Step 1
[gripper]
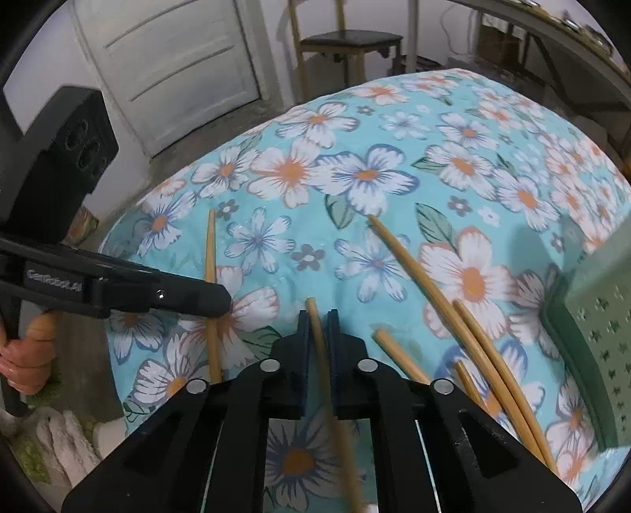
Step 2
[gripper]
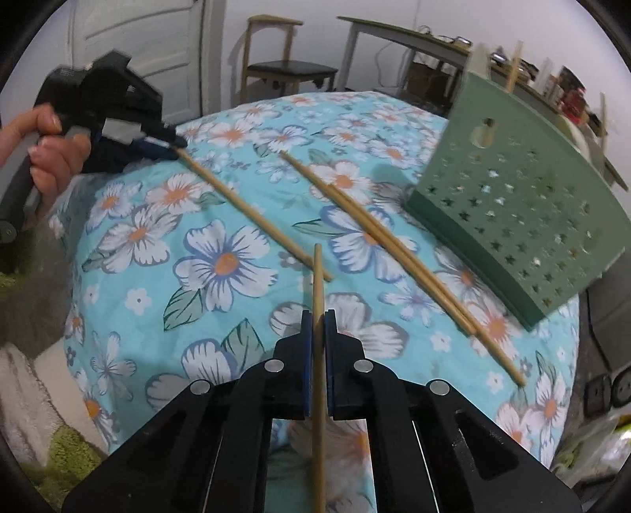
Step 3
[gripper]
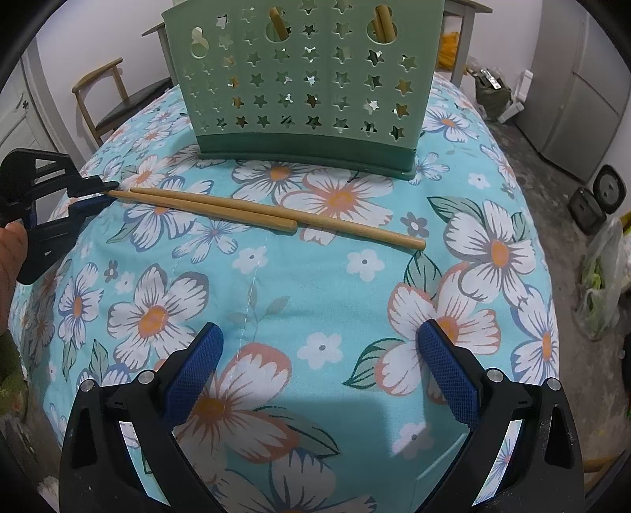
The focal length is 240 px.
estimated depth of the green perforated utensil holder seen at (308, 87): 12 centimeters
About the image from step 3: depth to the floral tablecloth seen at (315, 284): 11 centimeters
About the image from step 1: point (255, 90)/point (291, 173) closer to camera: Point (291, 173)
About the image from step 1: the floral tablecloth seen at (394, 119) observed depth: 19 centimeters
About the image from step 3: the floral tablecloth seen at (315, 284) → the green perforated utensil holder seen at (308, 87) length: 12 centimeters
